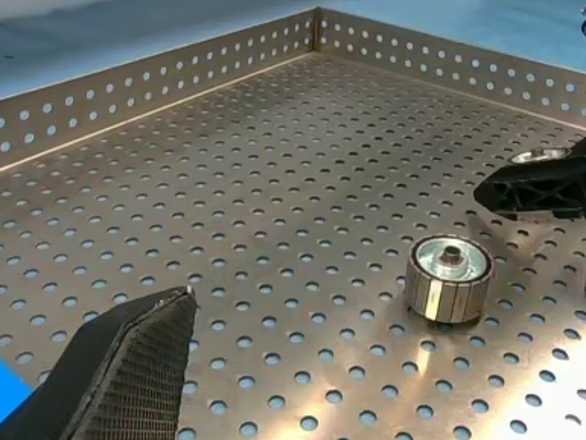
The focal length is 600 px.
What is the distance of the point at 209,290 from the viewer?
26.7cm

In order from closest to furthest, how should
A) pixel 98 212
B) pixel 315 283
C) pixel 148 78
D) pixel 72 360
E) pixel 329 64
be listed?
pixel 72 360 → pixel 315 283 → pixel 98 212 → pixel 148 78 → pixel 329 64

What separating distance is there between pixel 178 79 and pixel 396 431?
30.9 cm

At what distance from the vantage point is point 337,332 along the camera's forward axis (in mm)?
246

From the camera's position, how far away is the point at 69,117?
37.9 cm

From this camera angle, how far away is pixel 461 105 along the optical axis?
0.449 metres

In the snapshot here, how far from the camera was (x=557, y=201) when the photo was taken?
0.294 meters

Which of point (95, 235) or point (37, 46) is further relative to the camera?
point (37, 46)

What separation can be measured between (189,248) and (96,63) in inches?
11.17

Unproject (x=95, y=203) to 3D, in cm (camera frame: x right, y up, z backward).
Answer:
(-10.4, 0.9, -32.4)

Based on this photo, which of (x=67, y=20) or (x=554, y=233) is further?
(x=67, y=20)

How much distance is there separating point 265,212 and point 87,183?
0.341 ft

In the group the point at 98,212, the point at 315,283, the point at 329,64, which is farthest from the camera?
the point at 329,64

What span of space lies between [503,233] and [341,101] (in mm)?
184

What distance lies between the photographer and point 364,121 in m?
0.419

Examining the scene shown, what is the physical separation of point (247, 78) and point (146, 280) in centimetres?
25.4

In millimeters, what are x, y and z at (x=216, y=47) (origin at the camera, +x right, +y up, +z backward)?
(-57, 129, -454)

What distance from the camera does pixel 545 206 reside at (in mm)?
298

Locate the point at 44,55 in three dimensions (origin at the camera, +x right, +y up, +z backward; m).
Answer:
(-0.207, 0.138, -0.514)

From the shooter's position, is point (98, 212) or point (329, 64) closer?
point (98, 212)

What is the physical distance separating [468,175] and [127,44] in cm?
34.2

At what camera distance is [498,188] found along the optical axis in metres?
0.312

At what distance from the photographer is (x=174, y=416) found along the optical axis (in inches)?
3.72
